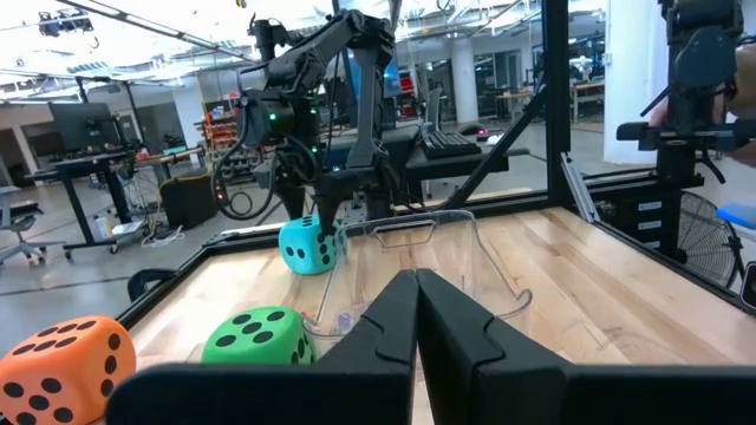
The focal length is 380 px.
how much do we shift the wrist sideways to center the fingers on the bright green die at 261,337
A) left: 11.1 cm B) right: 11.1 cm
A
In the wrist image, what vertical offset does the bright green die at 261,337 have from the end effector's pointing axis?
A) up: 14.8 cm B) down: 14.8 cm
B
What's the depth to the bright green die at 261,337?
A) 45.4 cm B) 15.6 cm C) 22.3 cm D) 31.8 cm
D
